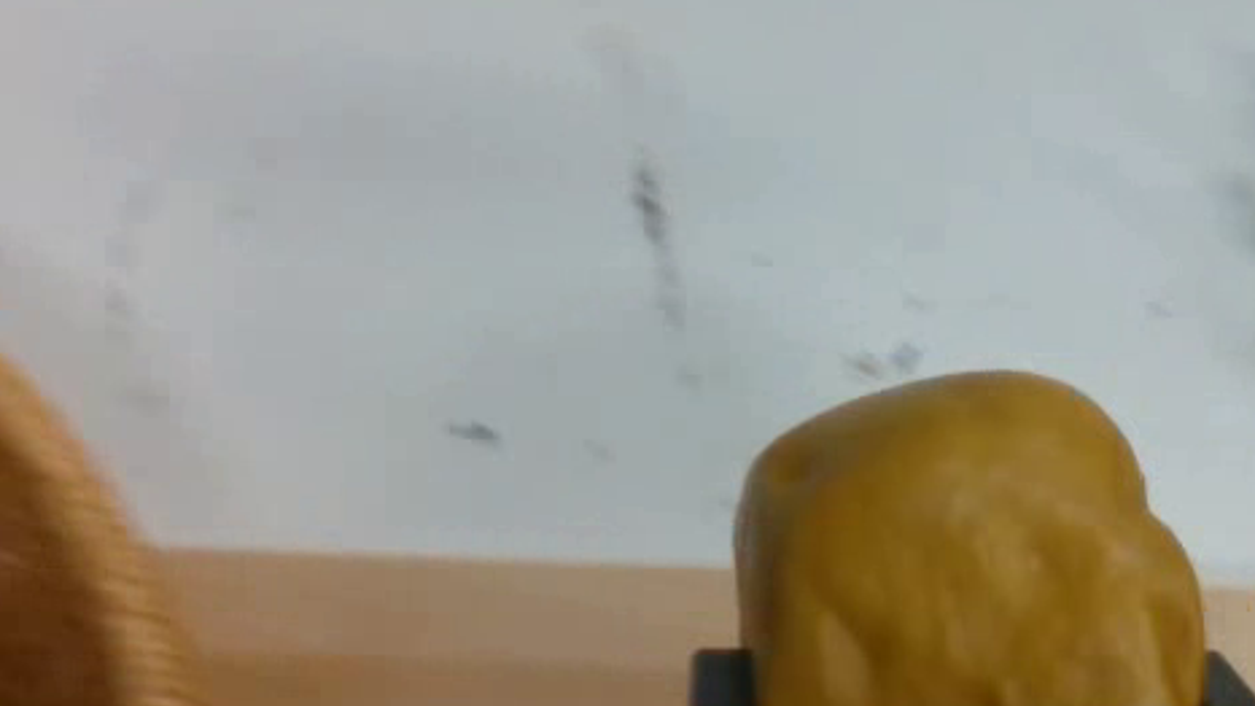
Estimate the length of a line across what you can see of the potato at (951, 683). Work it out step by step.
Real size ≈ 4.2 cm
Opposite edges: (759, 697), (1202, 667)
Size in the image = √((1202 − 759)² + (697 − 667)²) = 444 px
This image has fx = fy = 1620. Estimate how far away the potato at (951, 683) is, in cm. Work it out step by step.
Distance from the camera = focal length × real size / size in the image = 1620 × 4.2 / 444 = 15.3 cm
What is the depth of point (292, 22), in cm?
39.0
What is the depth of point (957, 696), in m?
0.15
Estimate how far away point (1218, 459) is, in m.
0.33
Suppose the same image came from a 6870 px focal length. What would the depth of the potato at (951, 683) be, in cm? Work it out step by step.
Distance from the camera = focal length × real size / size in the image = 6870 × 4.2 / 444 = 65.0 cm
